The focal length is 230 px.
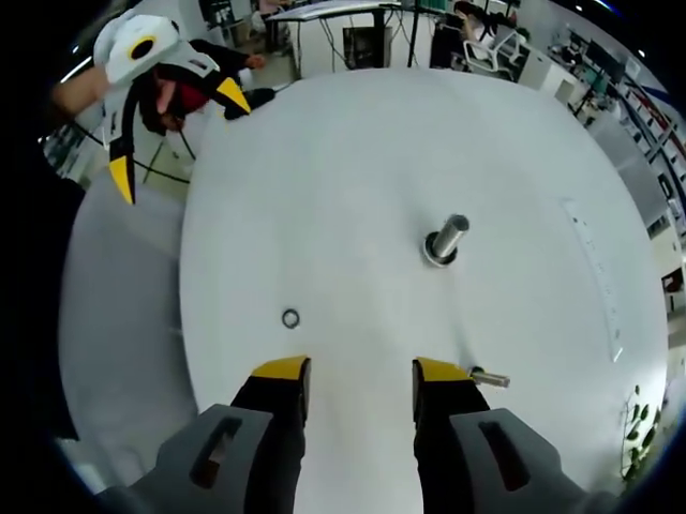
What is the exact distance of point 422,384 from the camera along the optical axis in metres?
0.077

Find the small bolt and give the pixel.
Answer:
(489, 376)

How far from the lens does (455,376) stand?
7.8cm

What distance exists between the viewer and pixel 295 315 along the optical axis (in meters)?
0.205

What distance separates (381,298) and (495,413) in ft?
0.521

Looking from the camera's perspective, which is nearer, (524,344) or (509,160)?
(524,344)

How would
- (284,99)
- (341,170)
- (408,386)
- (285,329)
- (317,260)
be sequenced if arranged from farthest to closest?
(284,99) → (341,170) → (317,260) → (285,329) → (408,386)

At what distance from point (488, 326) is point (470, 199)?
149mm

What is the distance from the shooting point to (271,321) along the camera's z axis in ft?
0.667

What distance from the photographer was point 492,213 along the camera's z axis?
0.236m

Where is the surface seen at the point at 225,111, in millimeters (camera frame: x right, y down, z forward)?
(-243, -291, 320)

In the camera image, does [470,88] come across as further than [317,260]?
Yes

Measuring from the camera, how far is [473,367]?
0.177 m

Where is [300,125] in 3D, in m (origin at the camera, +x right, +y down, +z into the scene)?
(-0.079, -0.213, 0.305)

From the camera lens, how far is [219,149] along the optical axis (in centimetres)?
30.3

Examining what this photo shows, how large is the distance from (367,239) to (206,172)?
0.274 meters

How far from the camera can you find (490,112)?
32.3 centimetres

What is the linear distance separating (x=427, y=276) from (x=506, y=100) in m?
0.540
